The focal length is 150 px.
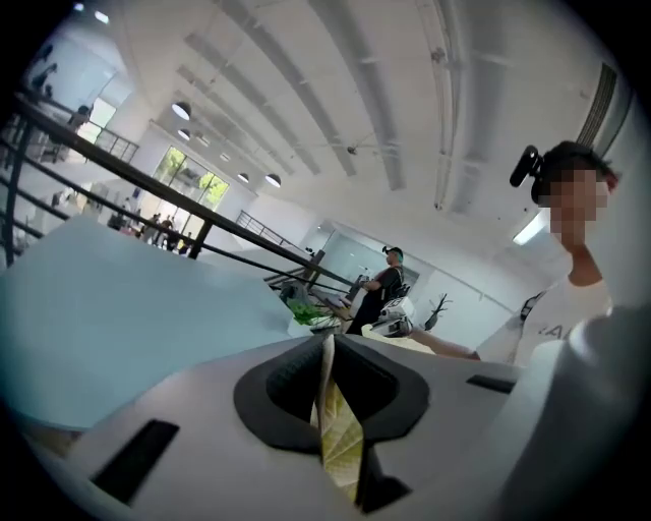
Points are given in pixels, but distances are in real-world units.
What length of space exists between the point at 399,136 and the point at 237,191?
6631mm

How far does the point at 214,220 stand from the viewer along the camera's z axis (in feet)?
2.824

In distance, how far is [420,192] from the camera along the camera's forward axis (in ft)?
10.241

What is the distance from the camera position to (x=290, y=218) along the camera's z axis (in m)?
5.180

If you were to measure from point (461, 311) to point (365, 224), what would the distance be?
9.953 ft

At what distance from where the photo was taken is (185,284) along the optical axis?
533 millimetres

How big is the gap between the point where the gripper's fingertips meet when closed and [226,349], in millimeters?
480

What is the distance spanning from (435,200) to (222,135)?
723.5 cm

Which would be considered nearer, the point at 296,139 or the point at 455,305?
the point at 455,305

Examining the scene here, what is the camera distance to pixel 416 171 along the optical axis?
2635mm

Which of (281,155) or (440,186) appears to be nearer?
(440,186)

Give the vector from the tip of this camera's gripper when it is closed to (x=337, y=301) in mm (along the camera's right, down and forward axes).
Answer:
(138, 515, 1947)

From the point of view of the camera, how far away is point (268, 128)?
11.691 ft

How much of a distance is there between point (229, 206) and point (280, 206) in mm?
2561

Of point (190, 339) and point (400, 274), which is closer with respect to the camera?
point (190, 339)

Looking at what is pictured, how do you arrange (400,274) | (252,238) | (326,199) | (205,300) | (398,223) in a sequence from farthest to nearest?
(326,199) > (398,223) > (400,274) > (252,238) > (205,300)

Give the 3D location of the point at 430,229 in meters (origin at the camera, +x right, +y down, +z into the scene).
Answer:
(2.348, -0.694, 3.053)

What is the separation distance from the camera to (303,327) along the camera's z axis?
27.08 inches

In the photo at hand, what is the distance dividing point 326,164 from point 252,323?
503.1cm

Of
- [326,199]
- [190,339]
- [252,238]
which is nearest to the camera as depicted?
[190,339]

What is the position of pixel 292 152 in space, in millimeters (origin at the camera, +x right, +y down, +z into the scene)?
(-1093, -3479, 4298)

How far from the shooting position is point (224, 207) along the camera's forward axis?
5798mm

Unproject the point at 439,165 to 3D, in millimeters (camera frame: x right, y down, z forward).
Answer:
(1807, -1515, 1895)

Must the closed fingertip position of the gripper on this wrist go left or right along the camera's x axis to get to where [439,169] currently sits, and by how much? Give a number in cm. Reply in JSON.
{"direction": "right", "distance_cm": 184.3}

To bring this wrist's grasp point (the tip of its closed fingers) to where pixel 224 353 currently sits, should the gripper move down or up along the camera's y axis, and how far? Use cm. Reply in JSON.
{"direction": "down", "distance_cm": 22.7}

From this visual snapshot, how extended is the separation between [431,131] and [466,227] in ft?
7.067

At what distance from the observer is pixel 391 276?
1.588 metres
